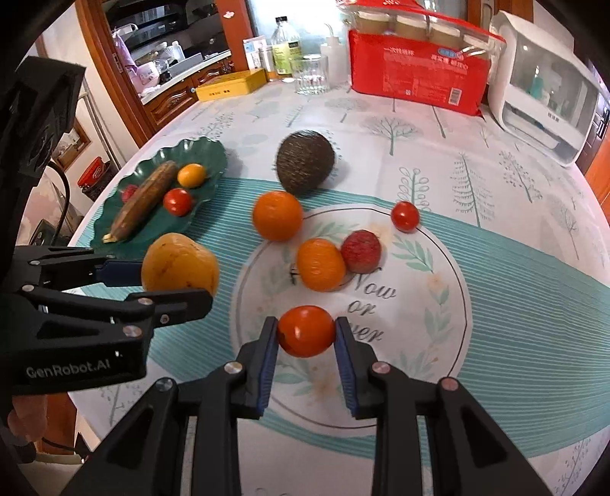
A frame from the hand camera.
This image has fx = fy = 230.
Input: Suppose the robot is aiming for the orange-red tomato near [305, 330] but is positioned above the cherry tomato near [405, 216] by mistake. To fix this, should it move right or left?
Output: Left
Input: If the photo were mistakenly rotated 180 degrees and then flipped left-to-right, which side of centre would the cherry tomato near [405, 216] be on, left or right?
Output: Right
